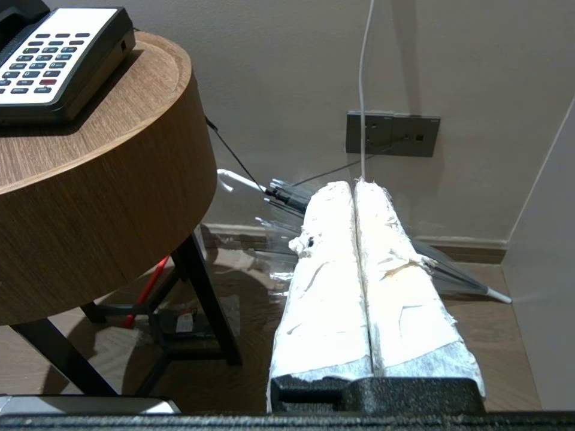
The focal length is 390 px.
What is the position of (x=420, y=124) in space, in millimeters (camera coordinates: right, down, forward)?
(248, -170, 700)

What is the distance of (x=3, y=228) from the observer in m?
0.33

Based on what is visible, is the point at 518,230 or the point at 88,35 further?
the point at 518,230

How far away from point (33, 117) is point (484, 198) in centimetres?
78.7

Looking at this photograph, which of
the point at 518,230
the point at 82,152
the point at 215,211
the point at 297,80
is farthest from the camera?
the point at 215,211

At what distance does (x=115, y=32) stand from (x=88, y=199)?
24.1cm

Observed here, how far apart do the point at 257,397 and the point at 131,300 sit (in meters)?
0.38

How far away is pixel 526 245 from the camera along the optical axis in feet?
2.52

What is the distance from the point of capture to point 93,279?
1.321 feet

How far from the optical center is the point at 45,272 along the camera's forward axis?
1.221ft

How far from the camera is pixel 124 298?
36.46 inches

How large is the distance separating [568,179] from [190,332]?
0.79m

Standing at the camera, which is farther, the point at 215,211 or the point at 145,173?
the point at 215,211

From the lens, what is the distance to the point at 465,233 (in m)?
0.88

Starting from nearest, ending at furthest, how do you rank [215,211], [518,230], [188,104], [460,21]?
[188,104] < [460,21] < [518,230] < [215,211]

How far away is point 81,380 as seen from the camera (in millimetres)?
567

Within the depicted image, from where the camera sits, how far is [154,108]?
0.41 m

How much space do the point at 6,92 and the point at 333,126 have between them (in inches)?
19.82

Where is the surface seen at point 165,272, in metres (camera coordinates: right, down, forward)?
(-0.290, 0.136, 0.946)

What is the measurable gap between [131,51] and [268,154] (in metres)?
0.35

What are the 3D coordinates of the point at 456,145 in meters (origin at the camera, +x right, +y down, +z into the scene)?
(0.327, -0.135, 0.724)

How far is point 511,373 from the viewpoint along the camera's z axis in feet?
2.32

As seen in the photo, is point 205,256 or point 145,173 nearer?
point 145,173
